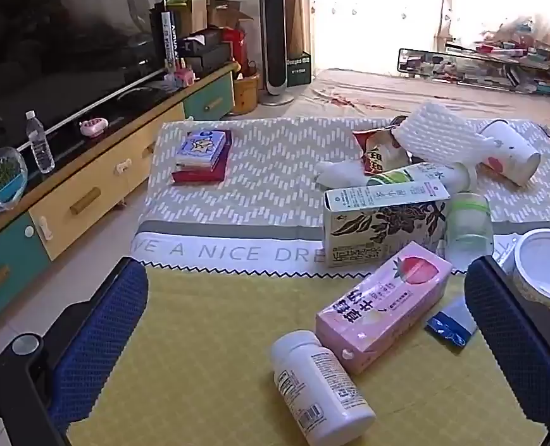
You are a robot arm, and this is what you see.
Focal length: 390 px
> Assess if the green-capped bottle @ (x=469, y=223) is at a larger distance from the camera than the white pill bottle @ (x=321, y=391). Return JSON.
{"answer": true}
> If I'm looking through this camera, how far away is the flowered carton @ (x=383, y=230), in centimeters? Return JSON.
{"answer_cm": 37.7}
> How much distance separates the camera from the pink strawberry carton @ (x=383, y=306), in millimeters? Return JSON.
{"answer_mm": 312}
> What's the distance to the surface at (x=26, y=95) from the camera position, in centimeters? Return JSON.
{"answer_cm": 136.6}
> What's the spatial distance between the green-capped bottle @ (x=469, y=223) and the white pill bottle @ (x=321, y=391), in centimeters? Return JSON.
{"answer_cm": 23.0}
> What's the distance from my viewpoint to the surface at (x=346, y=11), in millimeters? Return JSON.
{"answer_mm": 2731}
